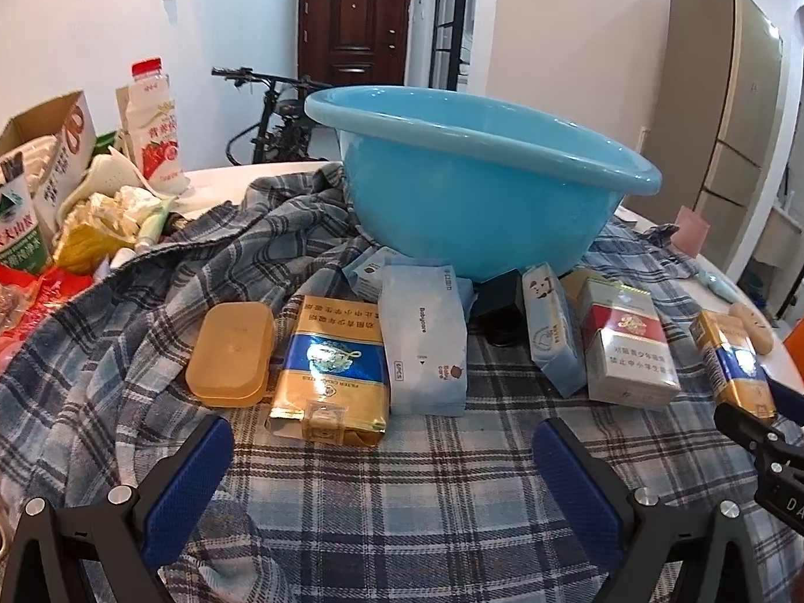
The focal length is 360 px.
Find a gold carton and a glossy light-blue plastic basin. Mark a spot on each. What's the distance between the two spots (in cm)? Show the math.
Gold carton: at (332, 390), depth ≈ 16.7 cm
Glossy light-blue plastic basin: at (486, 186), depth ≈ 18.1 cm
Offset across the image ≈ 13.5 cm
Depth offset = 18.1 − 16.7 = 1.4 cm
Total distance = √(offset across the image² + depth offset²) = √(13.5² + 1.4²) = 13.6 cm
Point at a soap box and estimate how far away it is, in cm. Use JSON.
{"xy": [629, 358], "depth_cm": 16.1}
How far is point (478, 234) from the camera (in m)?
0.21
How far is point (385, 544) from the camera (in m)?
0.13
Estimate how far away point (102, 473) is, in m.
0.12
